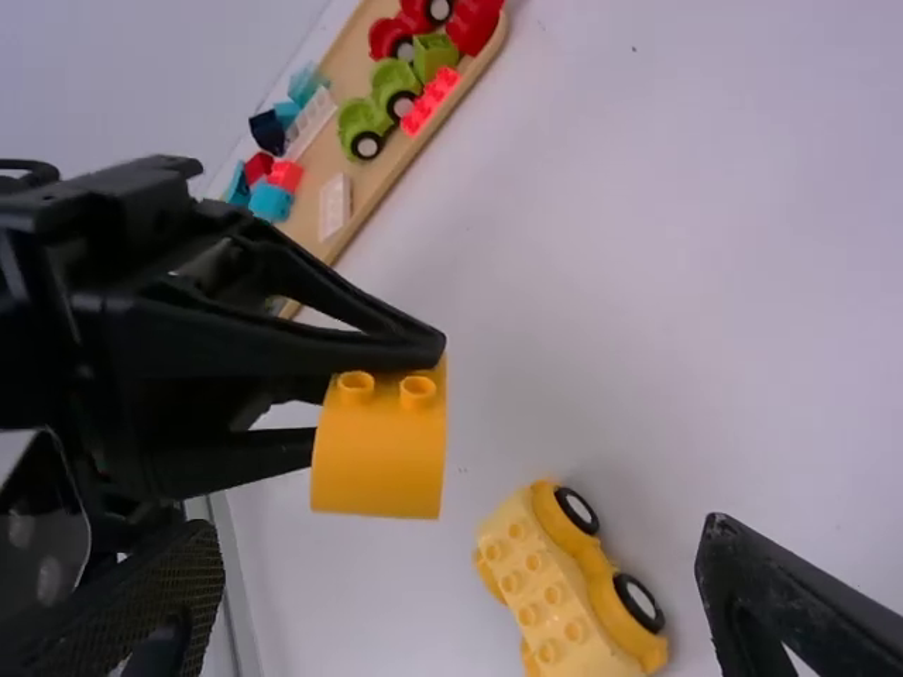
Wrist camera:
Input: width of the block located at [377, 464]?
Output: 0.03 metres.
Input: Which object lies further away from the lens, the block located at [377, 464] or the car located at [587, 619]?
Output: The car.
